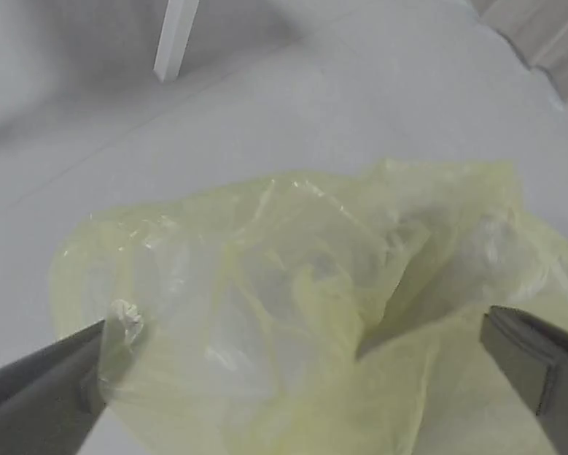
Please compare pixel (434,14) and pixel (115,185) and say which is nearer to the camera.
pixel (115,185)
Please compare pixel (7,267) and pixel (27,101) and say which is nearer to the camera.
pixel (7,267)
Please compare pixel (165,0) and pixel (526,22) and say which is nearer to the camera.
pixel (165,0)
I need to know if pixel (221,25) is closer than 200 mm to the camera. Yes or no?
no
